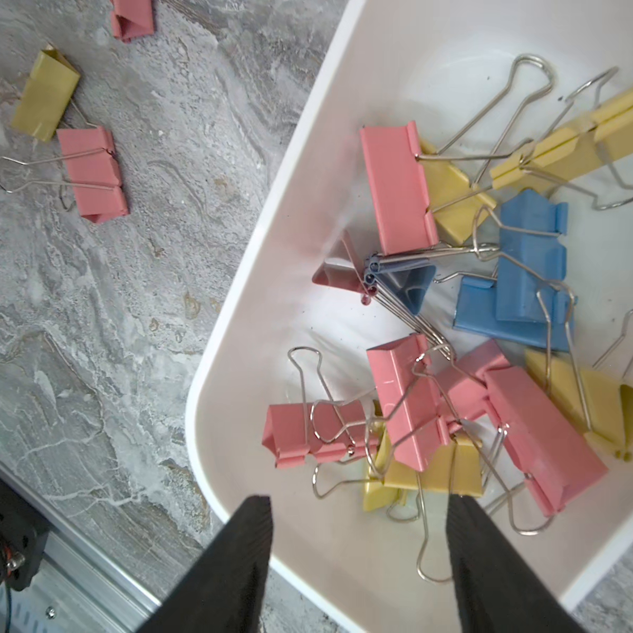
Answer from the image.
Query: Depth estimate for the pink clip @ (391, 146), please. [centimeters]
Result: 15 cm.
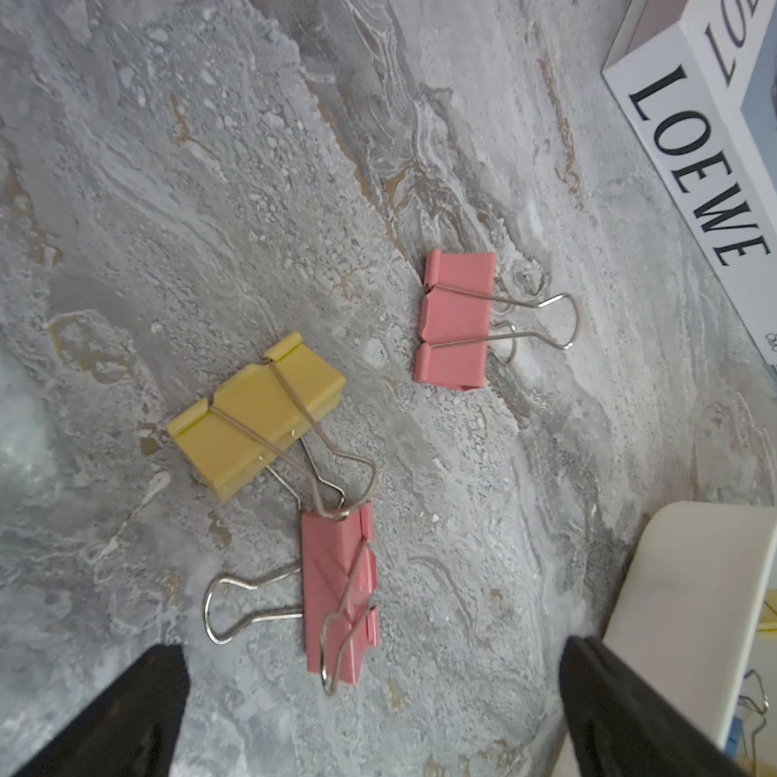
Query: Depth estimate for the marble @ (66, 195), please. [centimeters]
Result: 12 cm.
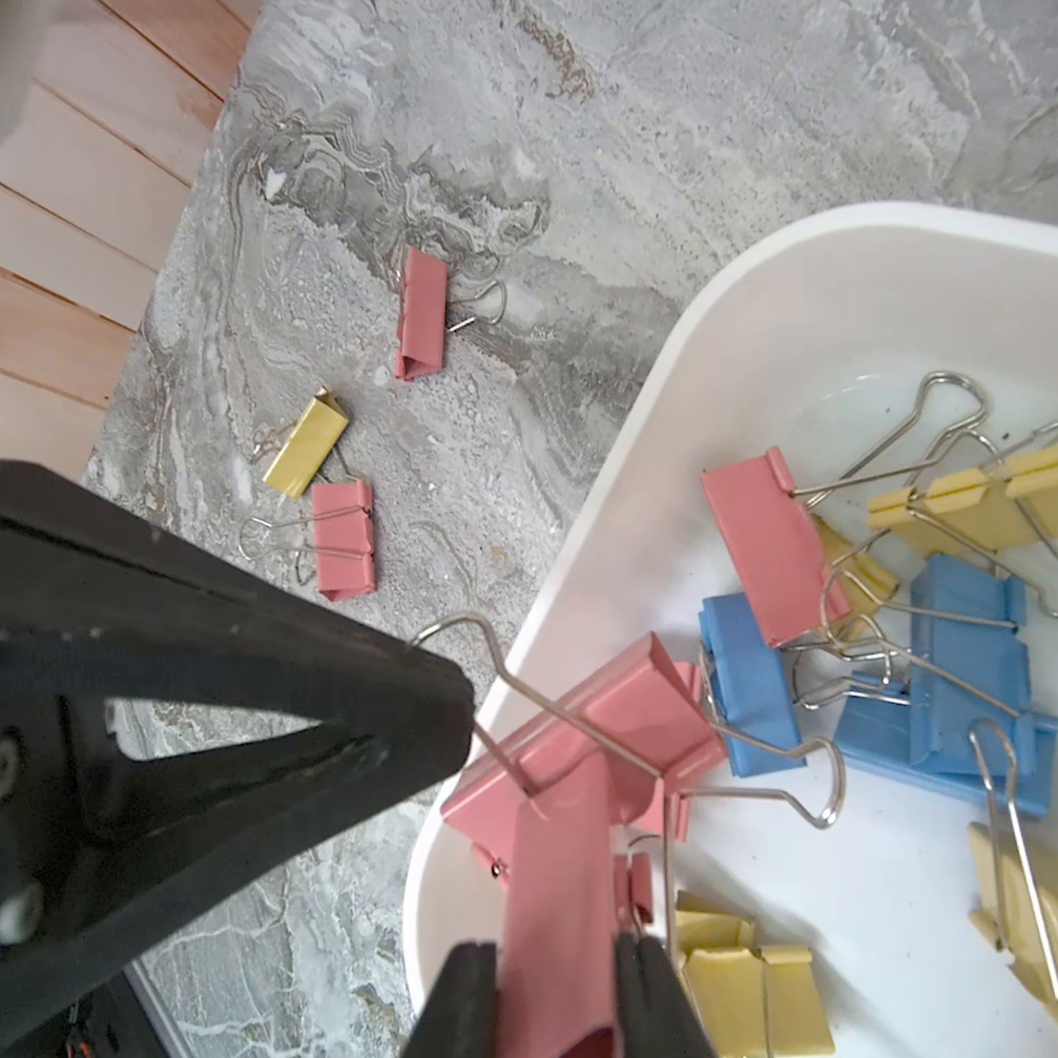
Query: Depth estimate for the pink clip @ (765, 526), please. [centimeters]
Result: 20 cm.
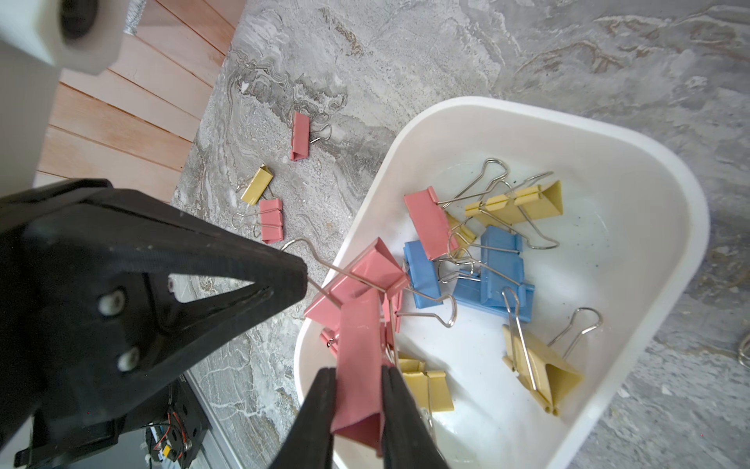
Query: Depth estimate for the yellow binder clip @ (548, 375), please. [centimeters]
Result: 15 cm.
